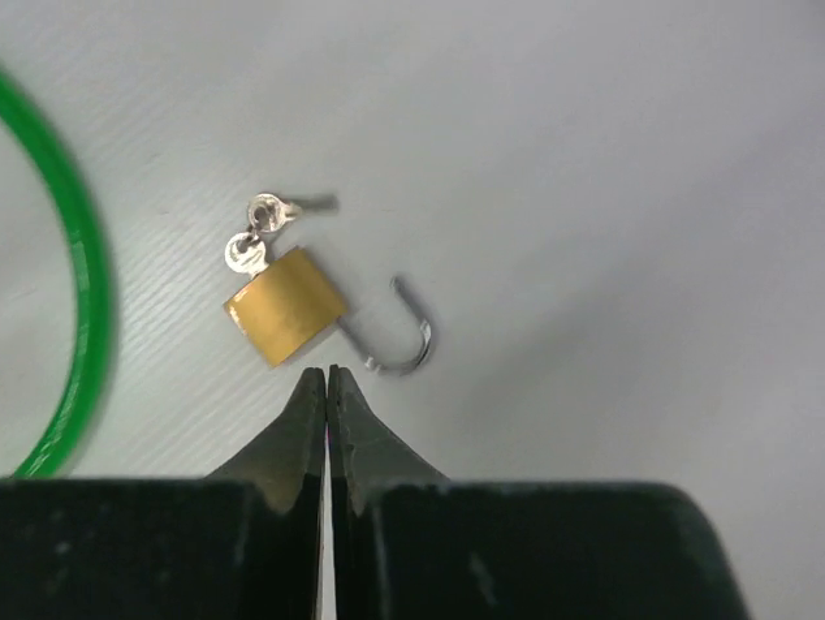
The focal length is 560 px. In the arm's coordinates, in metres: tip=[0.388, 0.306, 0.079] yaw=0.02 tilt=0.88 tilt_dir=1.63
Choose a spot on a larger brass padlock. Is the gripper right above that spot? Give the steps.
Larger brass padlock: pixel (289, 305)
Where the gripper would land: (339, 355)
Gap right in the image ≈ -0.018 m
Gap up in the image ≈ 0.020 m
Image right, in the arm's axes = (cos(yaw), sin(yaw)) = (cos(0.02), sin(0.02)) = (1.000, 0.020)
Image up, in the arm's axes = (-sin(yaw), cos(yaw)) = (-0.020, 1.000)
Move = gap right × image right + gap up × image up = -0.018 × (1.000, 0.020) + 0.020 × (-0.020, 1.000) = (-0.018, 0.020) m
Goal = tip + move = (0.388, 0.306) + (-0.018, 0.020) = (0.370, 0.326) m
Length of the move = √((-0.018)² + 0.020²) = 0.027 m
Lined up (within 0.02 m)? 0.027 ≥ 0.02, so no
